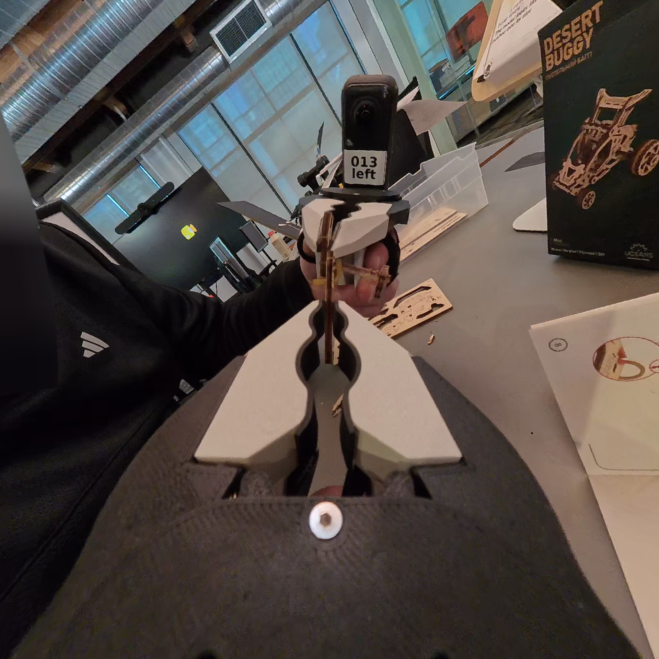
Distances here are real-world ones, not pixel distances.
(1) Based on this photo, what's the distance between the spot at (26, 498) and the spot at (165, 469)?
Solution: 20.8 centimeters.
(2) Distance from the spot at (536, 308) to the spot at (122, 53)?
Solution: 382.9 centimeters.
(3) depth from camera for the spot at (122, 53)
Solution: 243.7 centimeters.
